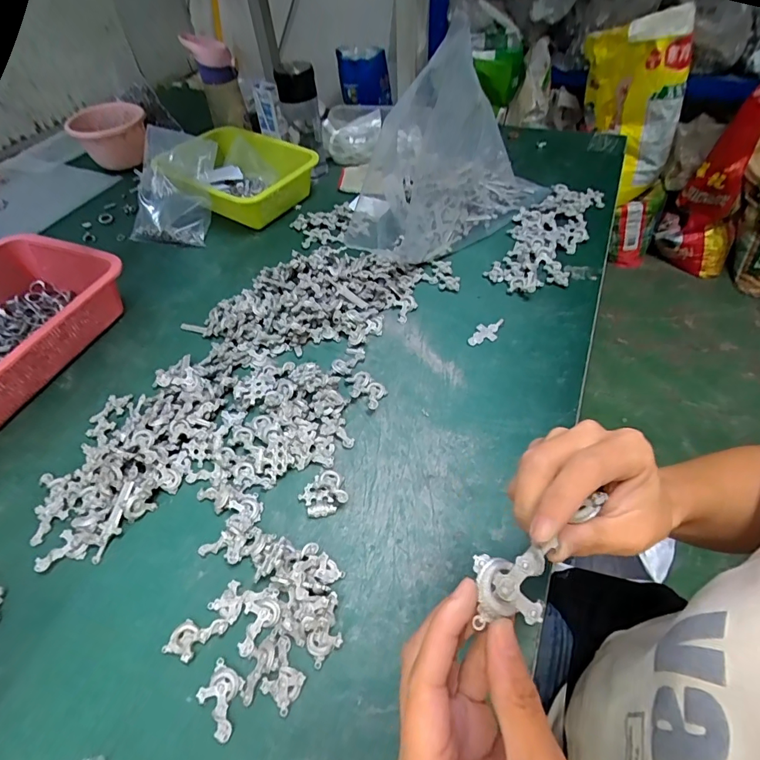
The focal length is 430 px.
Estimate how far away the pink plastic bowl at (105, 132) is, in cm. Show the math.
Endpoints: (64, 129), (145, 129)
Real span: about 16.5 cm
Span in pixels = 145 - 64 = 81 px
Depth = focal length * real span / span in pixels = 430 * 16.5 / 81 = 87.6 cm
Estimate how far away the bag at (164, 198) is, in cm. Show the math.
Endpoints: (182, 131), (165, 243)
Real span: about 19.5 cm
Span in pixels = sqrt((182 - 165)^2 + (243 - 131)^2) = 113 px
Depth = focal length * real span / span in pixels = 430 * 19.5 / 113 = 74.2 cm
